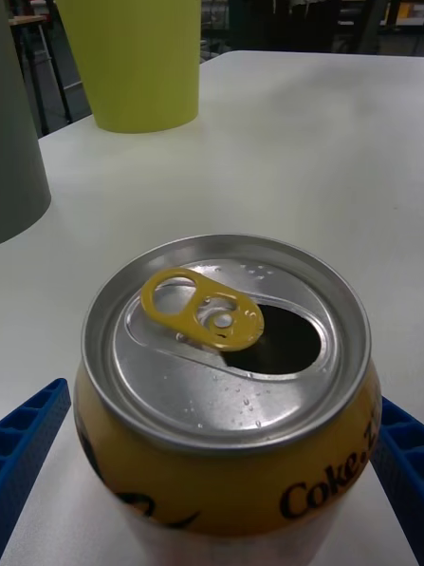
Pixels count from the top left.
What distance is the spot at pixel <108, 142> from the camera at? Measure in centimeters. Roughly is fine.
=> approximately 50 cm
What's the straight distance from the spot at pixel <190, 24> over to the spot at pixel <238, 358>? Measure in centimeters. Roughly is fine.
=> approximately 52 cm
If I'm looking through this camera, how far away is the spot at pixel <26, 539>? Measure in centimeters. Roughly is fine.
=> approximately 15 cm
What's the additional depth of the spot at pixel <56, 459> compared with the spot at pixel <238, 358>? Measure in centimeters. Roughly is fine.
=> approximately 11 cm
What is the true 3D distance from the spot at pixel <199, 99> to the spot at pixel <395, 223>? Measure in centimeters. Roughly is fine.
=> approximately 45 cm
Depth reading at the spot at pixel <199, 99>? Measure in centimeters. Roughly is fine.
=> approximately 64 cm
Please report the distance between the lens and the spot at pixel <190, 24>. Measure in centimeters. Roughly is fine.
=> approximately 47 cm
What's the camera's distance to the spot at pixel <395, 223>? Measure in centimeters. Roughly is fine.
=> approximately 32 cm
